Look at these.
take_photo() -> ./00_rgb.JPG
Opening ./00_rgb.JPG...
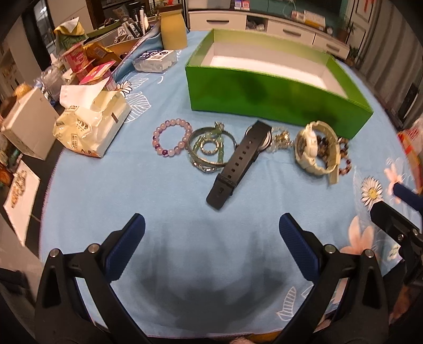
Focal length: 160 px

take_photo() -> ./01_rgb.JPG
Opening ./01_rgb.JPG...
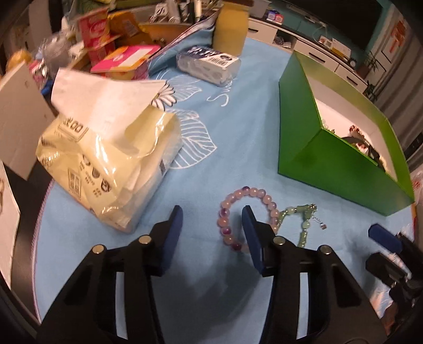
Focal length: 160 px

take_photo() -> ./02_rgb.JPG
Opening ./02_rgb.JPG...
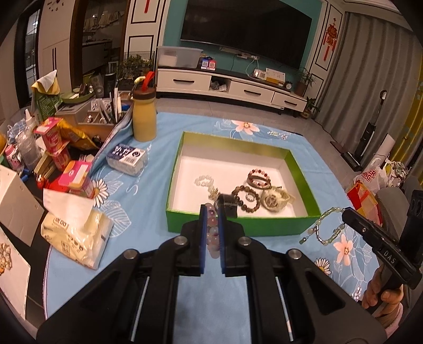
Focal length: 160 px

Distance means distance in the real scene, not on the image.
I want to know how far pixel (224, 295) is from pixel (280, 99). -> 2235 millimetres
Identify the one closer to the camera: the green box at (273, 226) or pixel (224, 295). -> pixel (224, 295)
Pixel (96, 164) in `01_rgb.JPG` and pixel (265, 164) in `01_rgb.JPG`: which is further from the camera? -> pixel (265, 164) in `01_rgb.JPG`
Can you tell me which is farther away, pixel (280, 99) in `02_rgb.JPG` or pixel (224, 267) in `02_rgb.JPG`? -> pixel (280, 99) in `02_rgb.JPG`
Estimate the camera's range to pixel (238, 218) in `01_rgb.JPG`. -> 132 millimetres
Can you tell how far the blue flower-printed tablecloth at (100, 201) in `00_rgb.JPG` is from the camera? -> 162 millimetres
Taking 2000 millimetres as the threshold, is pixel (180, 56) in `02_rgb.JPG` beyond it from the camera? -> no
